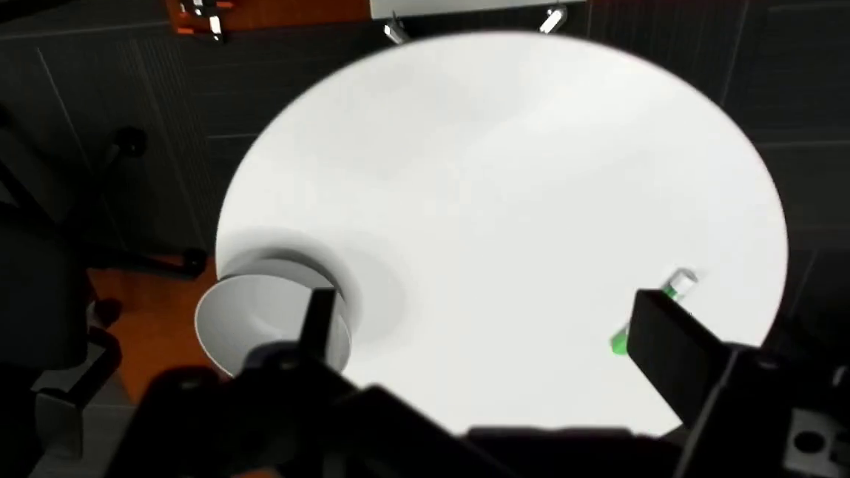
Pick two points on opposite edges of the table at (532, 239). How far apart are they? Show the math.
Physical size ~ 56.2 cm
Edge pixels: (238, 166), (780, 301)
Apparent size = sqrt((780 - 238)**2 + (301 - 166)**2) = 559 px
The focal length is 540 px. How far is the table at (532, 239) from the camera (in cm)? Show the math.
Distance from the camera = focal length * physical size / apparent size = 540 * 56.2 / 559 = 54.3 cm
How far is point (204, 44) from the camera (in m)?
1.272
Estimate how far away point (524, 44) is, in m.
0.446
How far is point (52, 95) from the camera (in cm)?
139.8
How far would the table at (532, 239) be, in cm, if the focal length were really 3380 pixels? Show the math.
Distance from the camera = focal length * physical size / apparent size = 3380 * 56.2 / 559 = 339.8 cm
